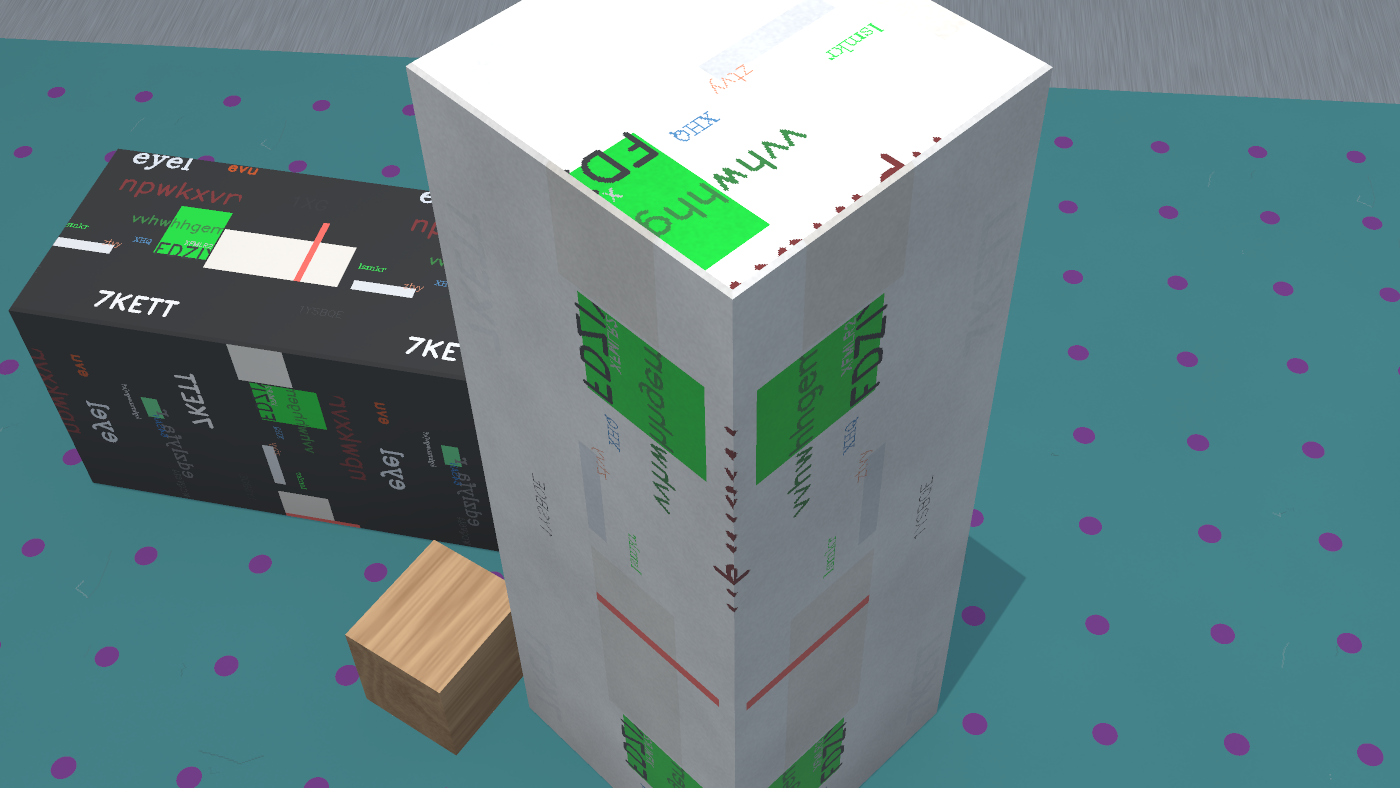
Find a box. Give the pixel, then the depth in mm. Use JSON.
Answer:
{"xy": [261, 346], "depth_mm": 410}

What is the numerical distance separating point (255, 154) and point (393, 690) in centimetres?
23.8

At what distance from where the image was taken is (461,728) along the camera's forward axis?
0.412 meters

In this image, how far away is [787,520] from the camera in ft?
0.941

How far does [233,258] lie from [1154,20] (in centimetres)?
155.2

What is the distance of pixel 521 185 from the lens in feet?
0.854

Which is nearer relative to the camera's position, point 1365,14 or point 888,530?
point 888,530

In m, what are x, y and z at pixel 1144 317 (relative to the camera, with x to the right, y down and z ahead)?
(0.139, -0.024, 0.511)

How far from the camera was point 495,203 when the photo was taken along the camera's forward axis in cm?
27.1

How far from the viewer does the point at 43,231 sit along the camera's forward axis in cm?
54.6

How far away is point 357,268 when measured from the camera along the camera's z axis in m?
0.427

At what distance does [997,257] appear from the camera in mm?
290

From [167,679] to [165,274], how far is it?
10.7 centimetres

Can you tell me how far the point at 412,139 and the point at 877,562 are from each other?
30.5 centimetres

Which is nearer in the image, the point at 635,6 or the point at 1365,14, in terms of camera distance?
the point at 635,6

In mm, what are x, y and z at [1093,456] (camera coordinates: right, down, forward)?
(115, 18, 475)

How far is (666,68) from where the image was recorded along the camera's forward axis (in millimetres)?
264

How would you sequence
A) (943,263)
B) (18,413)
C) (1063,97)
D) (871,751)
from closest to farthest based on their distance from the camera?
1. (943,263)
2. (871,751)
3. (18,413)
4. (1063,97)
